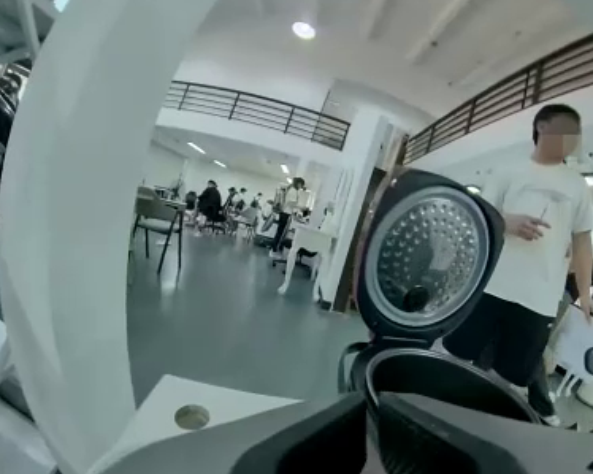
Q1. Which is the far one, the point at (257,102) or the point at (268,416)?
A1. The point at (257,102).

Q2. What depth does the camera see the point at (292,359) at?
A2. 5 feet.

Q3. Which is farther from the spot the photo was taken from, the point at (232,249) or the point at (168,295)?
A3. The point at (232,249).

